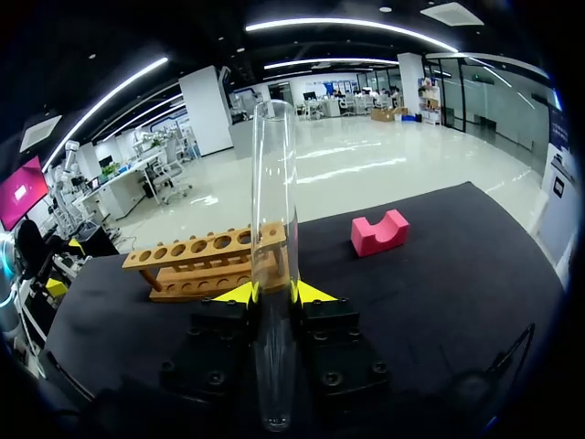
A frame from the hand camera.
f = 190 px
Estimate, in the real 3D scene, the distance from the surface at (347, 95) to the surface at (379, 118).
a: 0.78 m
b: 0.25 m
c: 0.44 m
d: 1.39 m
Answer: d: 1.39 m
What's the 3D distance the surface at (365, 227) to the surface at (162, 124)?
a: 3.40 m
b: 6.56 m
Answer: b: 6.56 m
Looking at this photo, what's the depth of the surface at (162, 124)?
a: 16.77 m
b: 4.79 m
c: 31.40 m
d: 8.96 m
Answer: b: 4.79 m
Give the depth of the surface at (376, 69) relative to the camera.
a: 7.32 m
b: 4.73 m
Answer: b: 4.73 m
